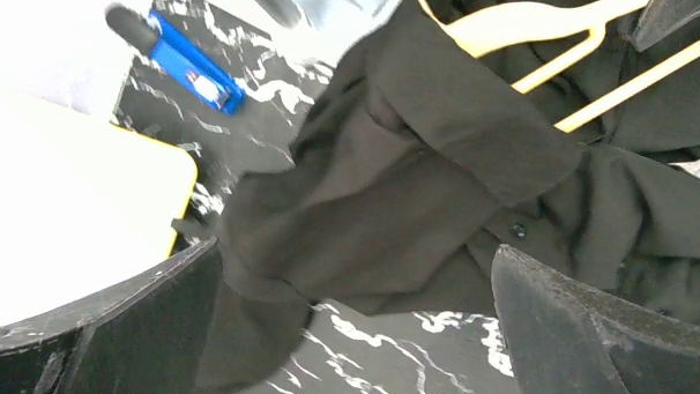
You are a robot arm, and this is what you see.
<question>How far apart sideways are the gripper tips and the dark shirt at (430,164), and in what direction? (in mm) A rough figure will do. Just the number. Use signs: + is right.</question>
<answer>45</answer>
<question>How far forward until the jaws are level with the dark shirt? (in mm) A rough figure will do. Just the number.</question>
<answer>120</answer>
